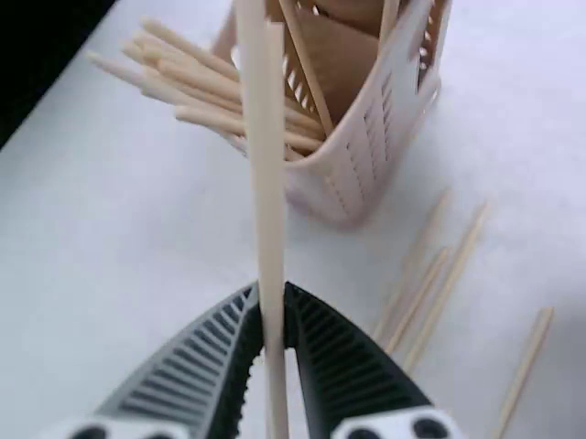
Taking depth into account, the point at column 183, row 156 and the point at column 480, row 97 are 219 millimeters apart.
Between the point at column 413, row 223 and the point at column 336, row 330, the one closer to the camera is the point at column 336, row 330.
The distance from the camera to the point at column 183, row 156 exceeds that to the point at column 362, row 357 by 228 millimeters.
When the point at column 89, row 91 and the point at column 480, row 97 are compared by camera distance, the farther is the point at column 89, row 91.
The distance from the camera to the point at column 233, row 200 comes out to 316 millimeters.
